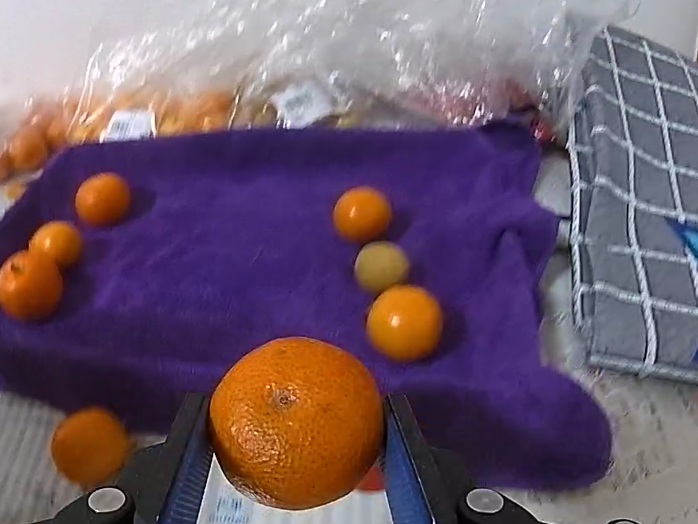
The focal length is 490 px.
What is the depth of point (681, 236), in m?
0.234
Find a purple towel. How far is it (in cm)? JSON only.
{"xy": [226, 255], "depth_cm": 29.5}
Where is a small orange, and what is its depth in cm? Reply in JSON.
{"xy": [403, 319], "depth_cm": 21.2}
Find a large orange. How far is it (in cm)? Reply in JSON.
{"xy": [296, 414], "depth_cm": 10.5}
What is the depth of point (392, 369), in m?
0.221
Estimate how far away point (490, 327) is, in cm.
21.2
